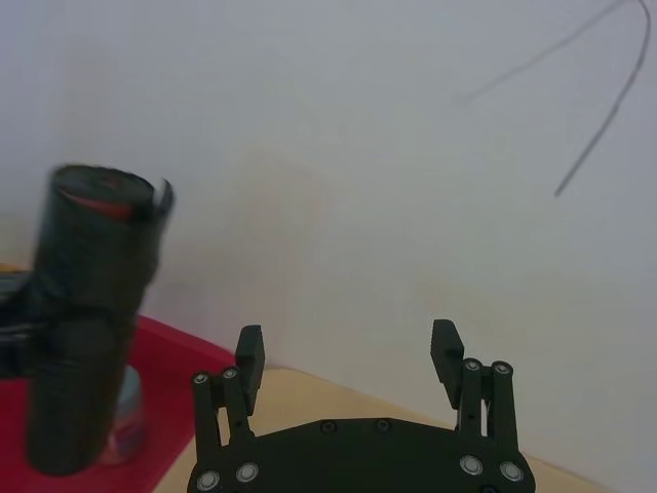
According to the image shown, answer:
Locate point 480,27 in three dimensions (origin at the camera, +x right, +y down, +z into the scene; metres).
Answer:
(0.091, -0.133, 0.242)

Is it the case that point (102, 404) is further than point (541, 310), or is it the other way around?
point (541, 310)

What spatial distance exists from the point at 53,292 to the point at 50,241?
0.078 feet

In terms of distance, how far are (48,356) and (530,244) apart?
11.25 inches

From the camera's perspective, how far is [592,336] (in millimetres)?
285

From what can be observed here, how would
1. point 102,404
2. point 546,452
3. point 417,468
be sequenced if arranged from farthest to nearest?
point 546,452, point 102,404, point 417,468

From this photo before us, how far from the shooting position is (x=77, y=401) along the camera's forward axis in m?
0.193

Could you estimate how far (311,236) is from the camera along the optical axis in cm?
31.7

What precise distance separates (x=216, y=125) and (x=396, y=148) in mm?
145

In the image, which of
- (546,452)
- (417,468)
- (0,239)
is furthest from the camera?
(0,239)

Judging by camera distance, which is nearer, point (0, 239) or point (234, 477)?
point (234, 477)

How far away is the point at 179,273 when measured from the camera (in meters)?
0.385

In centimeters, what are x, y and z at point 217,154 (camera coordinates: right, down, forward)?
(-9.2, -7.4, 32.6)

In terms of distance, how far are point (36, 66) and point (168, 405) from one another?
13.34 inches

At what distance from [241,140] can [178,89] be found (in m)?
0.068

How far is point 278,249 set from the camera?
33.3cm

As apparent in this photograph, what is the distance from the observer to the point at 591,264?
0.877 feet

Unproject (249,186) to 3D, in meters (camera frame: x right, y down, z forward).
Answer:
(-0.064, -0.048, 0.323)

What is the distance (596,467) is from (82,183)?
0.414 meters

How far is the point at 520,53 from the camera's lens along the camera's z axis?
0.239 metres

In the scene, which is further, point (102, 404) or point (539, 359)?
point (539, 359)

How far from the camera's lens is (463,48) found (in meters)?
0.248

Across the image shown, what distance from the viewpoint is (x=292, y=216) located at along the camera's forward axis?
31.7 centimetres
